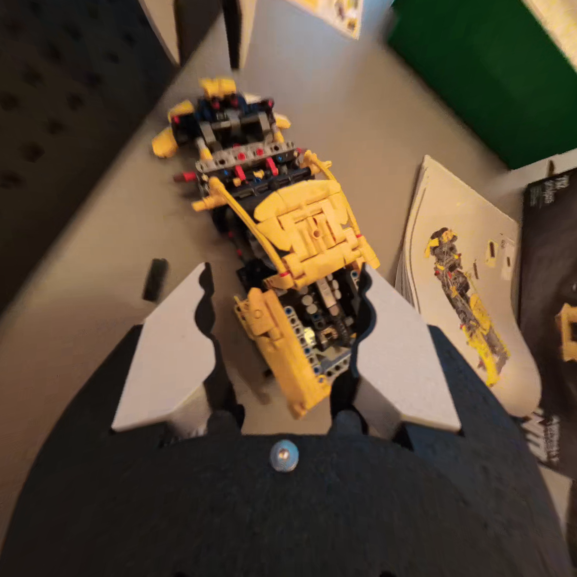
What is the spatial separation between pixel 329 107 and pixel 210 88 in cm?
13.4

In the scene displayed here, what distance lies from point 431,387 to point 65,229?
0.23m

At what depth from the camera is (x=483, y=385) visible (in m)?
0.07

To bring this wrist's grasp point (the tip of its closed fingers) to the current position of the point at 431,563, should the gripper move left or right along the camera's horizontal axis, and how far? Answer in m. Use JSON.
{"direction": "right", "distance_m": 0.023}

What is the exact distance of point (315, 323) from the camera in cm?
19.0

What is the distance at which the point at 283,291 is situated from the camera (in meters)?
0.17

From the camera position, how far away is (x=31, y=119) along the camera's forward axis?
5.78 inches

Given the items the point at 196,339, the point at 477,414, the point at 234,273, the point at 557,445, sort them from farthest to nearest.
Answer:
the point at 557,445
the point at 234,273
the point at 196,339
the point at 477,414

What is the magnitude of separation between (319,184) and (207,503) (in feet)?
0.55

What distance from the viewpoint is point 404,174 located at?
0.939 feet

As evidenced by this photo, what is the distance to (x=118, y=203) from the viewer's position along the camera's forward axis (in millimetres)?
177

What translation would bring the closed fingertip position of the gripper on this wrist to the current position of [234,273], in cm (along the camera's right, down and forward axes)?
(-4.5, 0.2, 5.1)

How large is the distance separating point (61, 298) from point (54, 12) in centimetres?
18.5

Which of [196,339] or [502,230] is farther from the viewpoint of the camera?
[502,230]

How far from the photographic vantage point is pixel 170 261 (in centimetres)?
18.6

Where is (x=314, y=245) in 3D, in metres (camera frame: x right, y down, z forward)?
(0.017, -0.028, 0.158)

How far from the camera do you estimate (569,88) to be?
25.8 centimetres

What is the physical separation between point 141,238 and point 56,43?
0.13 metres

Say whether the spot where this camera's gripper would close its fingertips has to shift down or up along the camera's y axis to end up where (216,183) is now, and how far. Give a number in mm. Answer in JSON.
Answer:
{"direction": "up", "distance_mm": 53}

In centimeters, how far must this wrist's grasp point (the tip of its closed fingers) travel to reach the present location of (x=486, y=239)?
32.3

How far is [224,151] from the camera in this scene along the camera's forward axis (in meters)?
0.18

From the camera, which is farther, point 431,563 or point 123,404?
point 123,404

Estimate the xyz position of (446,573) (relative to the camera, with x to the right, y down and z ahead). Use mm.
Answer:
(24, 43, 36)

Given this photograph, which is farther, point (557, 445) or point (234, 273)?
point (557, 445)

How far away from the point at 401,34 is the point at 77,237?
39.8cm

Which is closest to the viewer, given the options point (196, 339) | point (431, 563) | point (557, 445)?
point (431, 563)

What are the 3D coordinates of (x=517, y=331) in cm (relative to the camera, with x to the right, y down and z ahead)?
(28.5, 5.3, 30.2)
